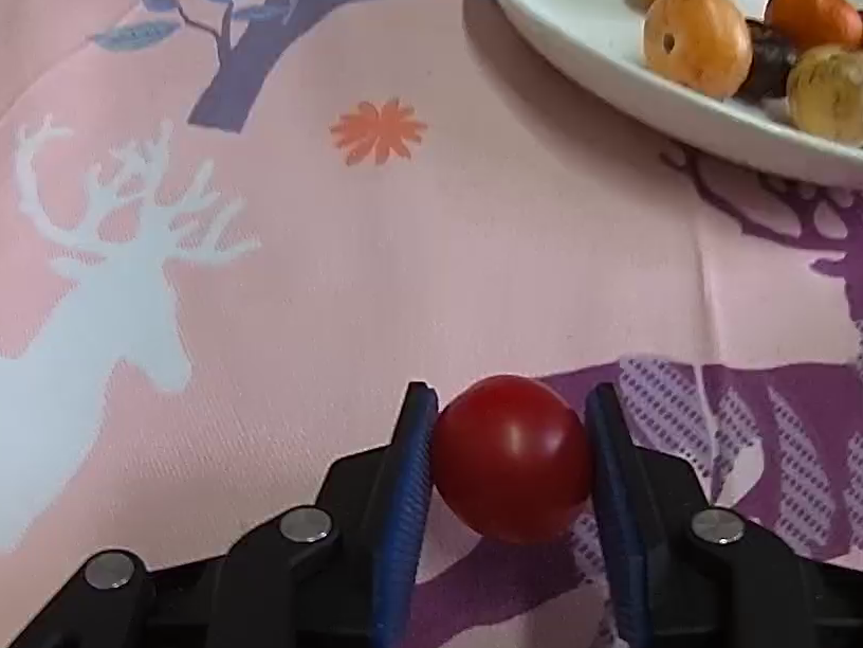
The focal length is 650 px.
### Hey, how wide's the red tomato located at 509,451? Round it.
0.03 m

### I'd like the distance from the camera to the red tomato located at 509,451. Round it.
0.10 m

